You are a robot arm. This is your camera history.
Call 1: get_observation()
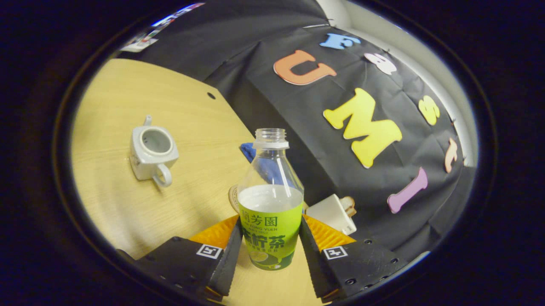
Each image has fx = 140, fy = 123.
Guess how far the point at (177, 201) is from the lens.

17 cm

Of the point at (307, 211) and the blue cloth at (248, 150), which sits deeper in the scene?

the point at (307, 211)

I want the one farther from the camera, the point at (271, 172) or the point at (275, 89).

the point at (275, 89)

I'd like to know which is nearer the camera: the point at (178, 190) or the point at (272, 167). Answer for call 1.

the point at (272, 167)

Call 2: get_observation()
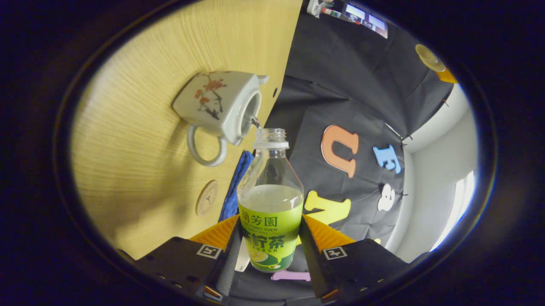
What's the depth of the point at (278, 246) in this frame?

10 cm

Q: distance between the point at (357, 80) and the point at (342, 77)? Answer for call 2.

12 cm

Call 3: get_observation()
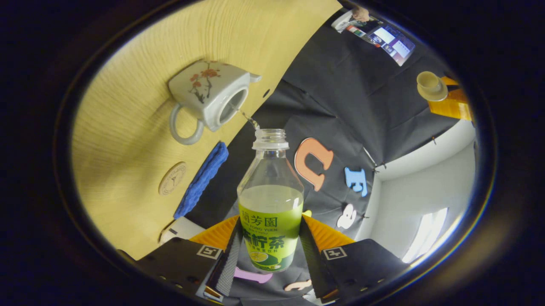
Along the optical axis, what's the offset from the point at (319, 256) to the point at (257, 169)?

5 cm

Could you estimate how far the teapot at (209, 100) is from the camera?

8 cm

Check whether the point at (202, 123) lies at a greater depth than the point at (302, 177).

nope

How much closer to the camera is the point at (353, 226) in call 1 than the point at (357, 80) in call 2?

34 cm

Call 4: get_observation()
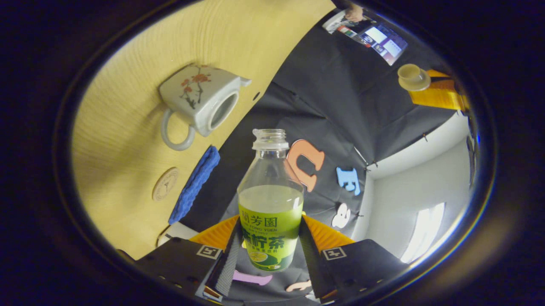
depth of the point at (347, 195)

107 cm

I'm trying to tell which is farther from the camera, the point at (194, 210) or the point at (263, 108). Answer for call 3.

the point at (263, 108)

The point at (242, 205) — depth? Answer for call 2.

10 cm

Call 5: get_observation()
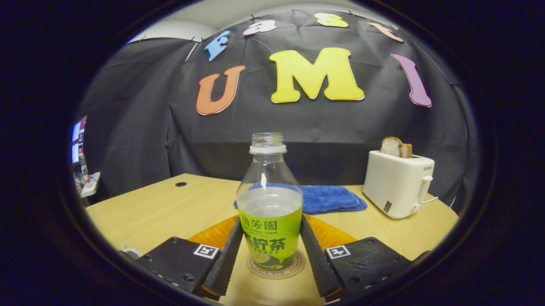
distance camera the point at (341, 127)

42 cm

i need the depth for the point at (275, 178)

10 cm

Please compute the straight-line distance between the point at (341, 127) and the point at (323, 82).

21 cm

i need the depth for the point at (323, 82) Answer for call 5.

42 cm

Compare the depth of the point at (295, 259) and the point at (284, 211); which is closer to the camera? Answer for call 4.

the point at (284, 211)

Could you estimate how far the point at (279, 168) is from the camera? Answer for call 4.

11 cm

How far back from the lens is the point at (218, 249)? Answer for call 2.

6 cm

